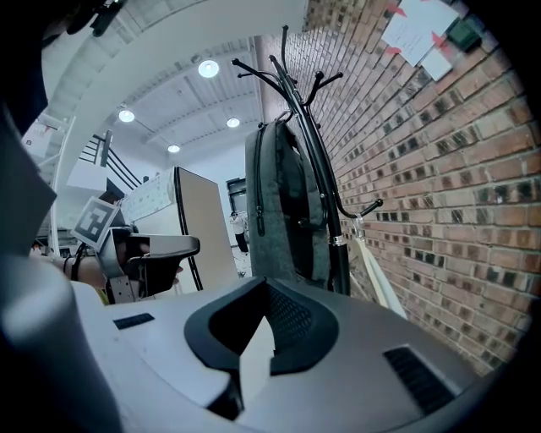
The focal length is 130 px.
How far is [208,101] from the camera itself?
3273 mm

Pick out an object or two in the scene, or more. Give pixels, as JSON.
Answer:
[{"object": "black coat rack", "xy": [295, 94]}]

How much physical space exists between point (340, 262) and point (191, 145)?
6.469 m

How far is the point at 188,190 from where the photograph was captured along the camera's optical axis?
125.0cm

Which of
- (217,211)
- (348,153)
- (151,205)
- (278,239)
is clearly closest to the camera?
(278,239)

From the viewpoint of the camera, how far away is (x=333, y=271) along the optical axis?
30.2cm

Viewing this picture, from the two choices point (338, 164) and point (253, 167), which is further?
point (338, 164)

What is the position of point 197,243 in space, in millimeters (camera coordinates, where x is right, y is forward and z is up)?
(-112, 177, -43)

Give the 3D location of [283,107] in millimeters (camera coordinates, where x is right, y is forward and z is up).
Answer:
(224, 1838, 1861)

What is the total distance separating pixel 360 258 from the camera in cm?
26.7

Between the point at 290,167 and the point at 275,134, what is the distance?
0.243ft

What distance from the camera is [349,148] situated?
2.357ft

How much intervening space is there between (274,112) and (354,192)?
117.14 inches

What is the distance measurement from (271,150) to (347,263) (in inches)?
12.61

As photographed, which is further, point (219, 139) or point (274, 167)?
point (219, 139)

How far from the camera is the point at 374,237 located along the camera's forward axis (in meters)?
0.664

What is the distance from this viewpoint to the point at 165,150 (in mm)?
4489

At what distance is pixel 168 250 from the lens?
0.142m
